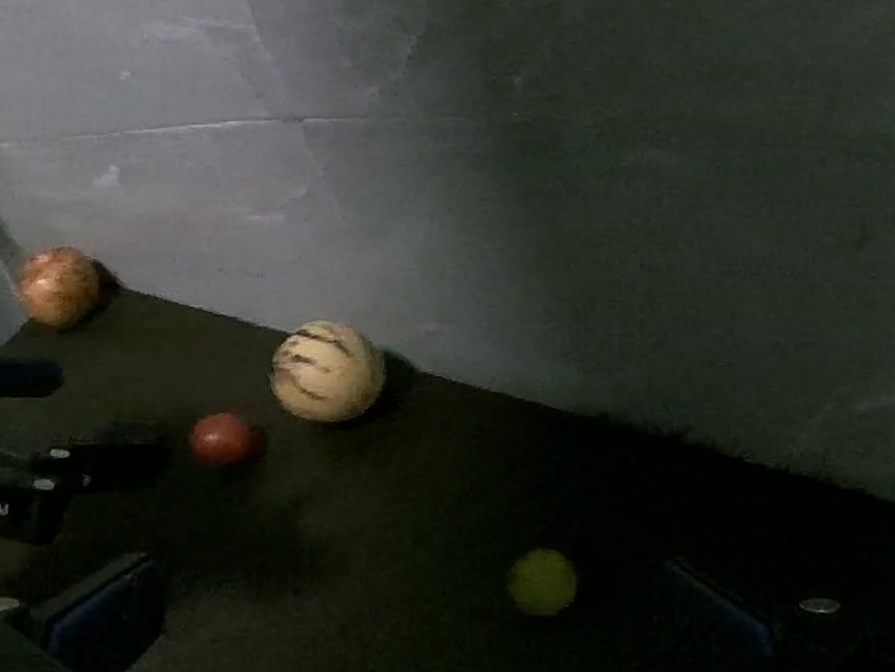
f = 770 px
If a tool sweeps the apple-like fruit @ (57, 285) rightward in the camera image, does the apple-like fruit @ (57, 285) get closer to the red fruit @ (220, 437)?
yes
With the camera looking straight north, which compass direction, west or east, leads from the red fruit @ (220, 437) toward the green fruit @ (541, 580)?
east
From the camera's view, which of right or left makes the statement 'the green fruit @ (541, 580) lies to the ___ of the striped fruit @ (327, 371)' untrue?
left
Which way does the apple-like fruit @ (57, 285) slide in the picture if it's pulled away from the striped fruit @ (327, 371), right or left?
left
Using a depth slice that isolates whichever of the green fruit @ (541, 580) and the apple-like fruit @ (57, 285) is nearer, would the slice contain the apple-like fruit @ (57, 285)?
no
